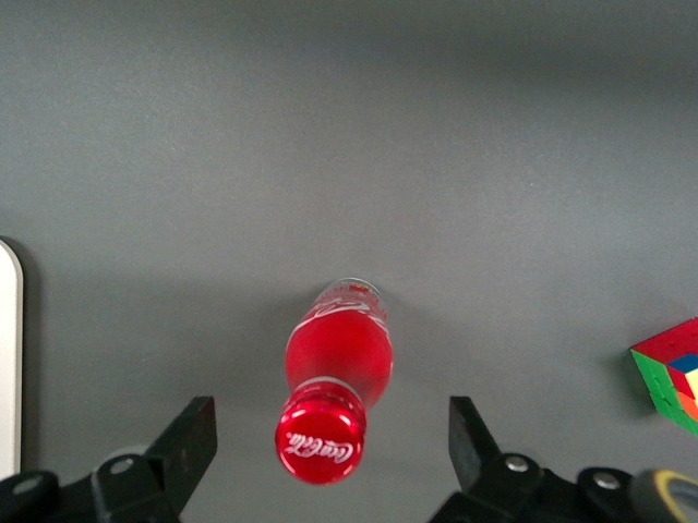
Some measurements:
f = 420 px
A time-of-flight sensor at the camera times light round trips. Which gives the longer round trip: the colourful cube toy located at [672, 371] or the coke bottle located at [333, 375]?
Answer: the colourful cube toy
To start with the leftmost of the two items in the image, which should the arm pick up, the coke bottle located at [333, 375] or the colourful cube toy located at [672, 371]?
Answer: the coke bottle
If you rotated the image a full 360 degrees, which side of the colourful cube toy located at [672, 371] would the coke bottle located at [333, 375] be on, left or right?
Answer: left
